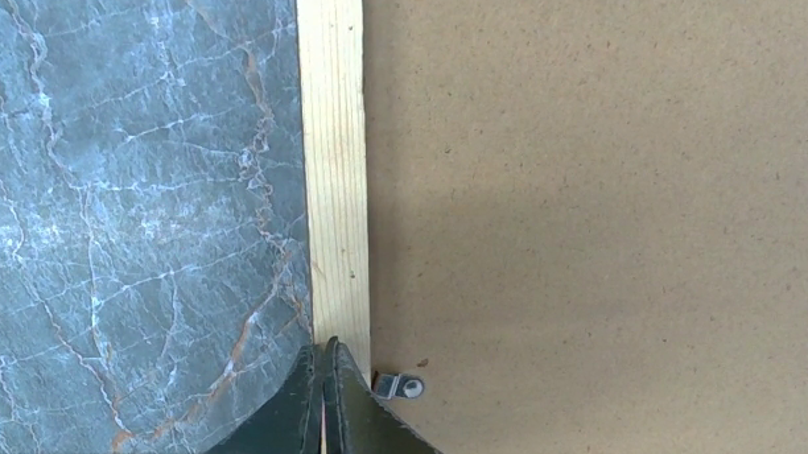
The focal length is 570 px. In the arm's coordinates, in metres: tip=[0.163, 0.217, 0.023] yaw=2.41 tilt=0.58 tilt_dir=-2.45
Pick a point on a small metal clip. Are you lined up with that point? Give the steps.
Small metal clip: at (394, 387)
Where the gripper would land: (318, 322)
Error right in the picture ≈ 0.021 m
Error up in the picture ≈ -0.017 m
Picture right, in the arm's axes = (cos(yaw), sin(yaw)) = (cos(2.41), sin(2.41)) = (-0.744, 0.668)
Picture up, in the arm's axes = (-sin(yaw), cos(yaw)) = (-0.668, -0.744)
Move = error right × picture right + error up × picture up = 0.021 × (-0.744, 0.668) + (-0.017) × (-0.668, -0.744) = (-0.004, 0.027) m
Goal = tip + move = (0.163, 0.217) + (-0.004, 0.027) = (0.159, 0.244) m
Distance to move = √((-0.004)² + 0.027²) = 0.027 m
Lined up (within 0.02 m)? 0.027 ≥ 0.02, so no
